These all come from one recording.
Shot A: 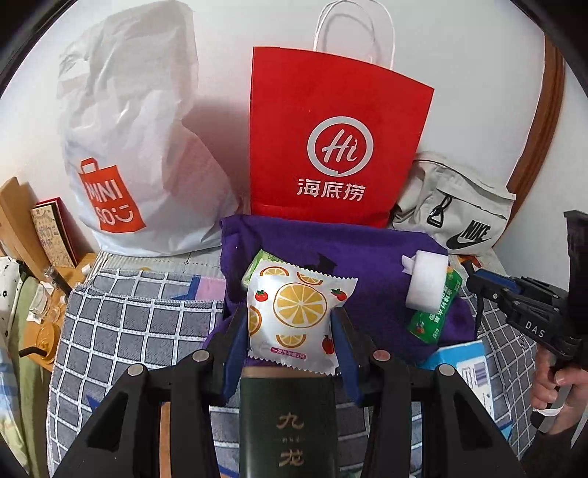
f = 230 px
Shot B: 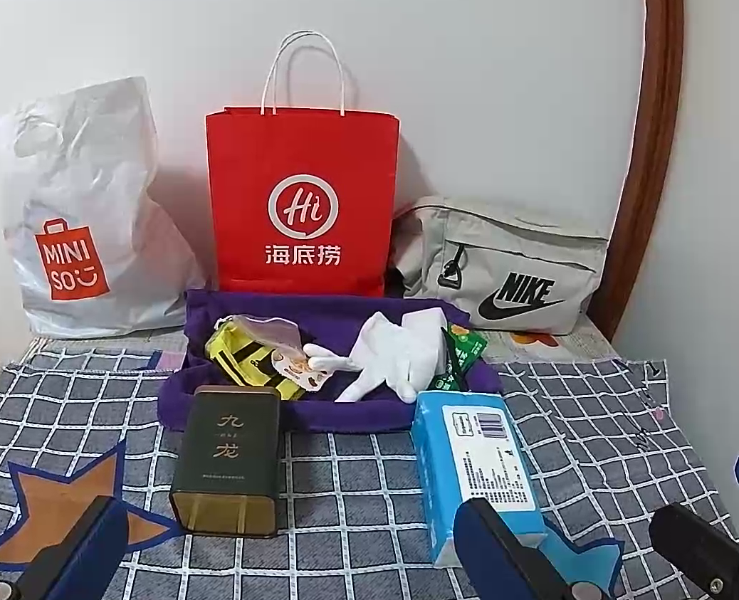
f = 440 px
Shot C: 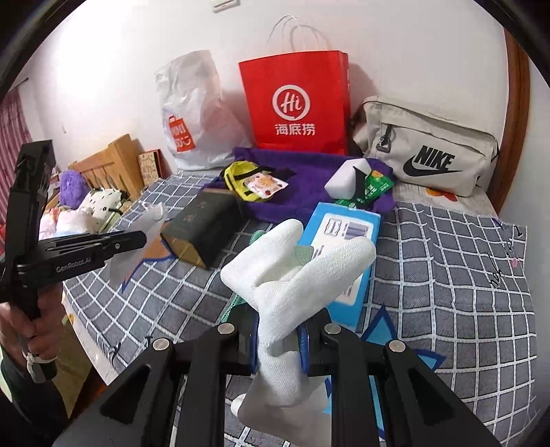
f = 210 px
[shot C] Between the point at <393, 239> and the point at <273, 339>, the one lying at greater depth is the point at <393, 239>.
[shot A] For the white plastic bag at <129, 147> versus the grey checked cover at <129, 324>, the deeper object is the grey checked cover.
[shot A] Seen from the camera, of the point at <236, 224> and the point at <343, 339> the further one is the point at <236, 224>.
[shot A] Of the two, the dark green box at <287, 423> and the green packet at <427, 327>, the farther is the green packet.
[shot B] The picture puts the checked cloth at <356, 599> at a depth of 0.269 metres.
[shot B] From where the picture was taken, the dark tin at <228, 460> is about 0.294 metres away.
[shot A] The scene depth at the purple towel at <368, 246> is 0.352 metres.
